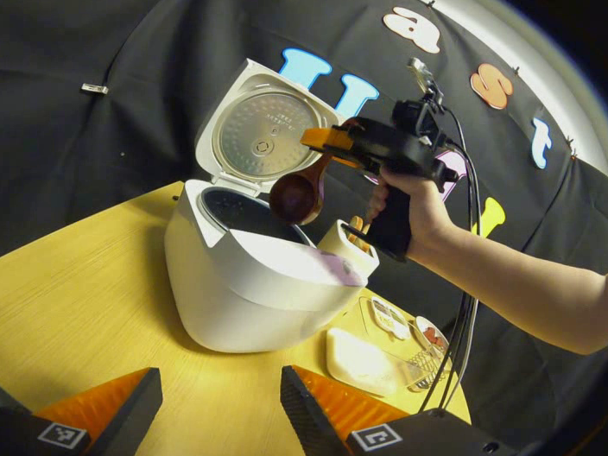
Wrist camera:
What distance is there between the dark inner pot at x=252, y=215 and the white rice cooker at x=252, y=284?
[A] 6.7 in [B] 14.9 in [C] 10.0 in
[C] 10.0 in

What depth would a depth sensor at the camera report for the white rice cooker at x=252, y=284?
[A] 9.8 in [B] 21.0 in
[A] 9.8 in

how far away is point x=233, y=439 from the camera in this shot
[A] 4.8 in [B] 13.4 in [C] 8.1 in [D] 2.9 in
[C] 8.1 in

Range to point x=294, y=286?
[A] 4.8 in [B] 10.6 in
[B] 10.6 in

Has the dark inner pot at x=252, y=215 got more than 30 in of space between it and the camera?
[A] No [B] Yes
[A] No

